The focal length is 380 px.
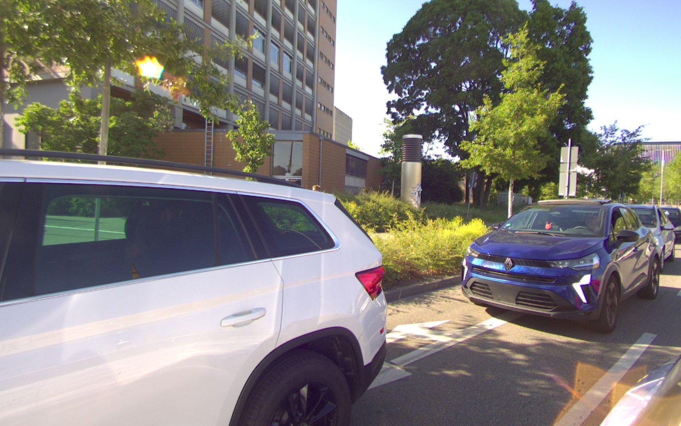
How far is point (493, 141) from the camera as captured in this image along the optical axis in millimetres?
11196

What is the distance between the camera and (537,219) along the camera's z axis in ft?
22.6

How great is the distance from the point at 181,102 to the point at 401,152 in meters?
17.8

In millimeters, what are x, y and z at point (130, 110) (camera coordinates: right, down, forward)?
(-11145, -5240, 19990)

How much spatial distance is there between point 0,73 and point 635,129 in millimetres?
35383

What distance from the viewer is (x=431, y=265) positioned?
25.9ft

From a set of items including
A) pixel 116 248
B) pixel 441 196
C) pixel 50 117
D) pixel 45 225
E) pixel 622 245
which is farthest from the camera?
pixel 441 196

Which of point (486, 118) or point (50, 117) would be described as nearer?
point (486, 118)

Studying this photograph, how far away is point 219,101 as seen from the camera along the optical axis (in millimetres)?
4406

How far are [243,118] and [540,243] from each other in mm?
14356

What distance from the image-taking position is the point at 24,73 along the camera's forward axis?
3909 millimetres

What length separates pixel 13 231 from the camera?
4.24 feet

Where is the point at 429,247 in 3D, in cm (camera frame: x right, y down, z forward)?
(181, 67, 790)

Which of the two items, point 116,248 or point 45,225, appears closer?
point 45,225

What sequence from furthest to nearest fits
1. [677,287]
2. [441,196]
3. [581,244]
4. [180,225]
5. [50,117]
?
[441,196]
[50,117]
[677,287]
[581,244]
[180,225]

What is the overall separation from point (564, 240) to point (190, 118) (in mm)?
31803

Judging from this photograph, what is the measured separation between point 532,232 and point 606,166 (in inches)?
681

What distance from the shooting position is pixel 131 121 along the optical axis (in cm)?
1953

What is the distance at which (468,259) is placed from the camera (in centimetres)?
558

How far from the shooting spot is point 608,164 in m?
19.3

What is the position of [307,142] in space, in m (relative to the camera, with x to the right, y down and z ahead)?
(-1.97, -4.09, 22.80)

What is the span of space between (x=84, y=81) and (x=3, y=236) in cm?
332

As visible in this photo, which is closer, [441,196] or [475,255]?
[475,255]
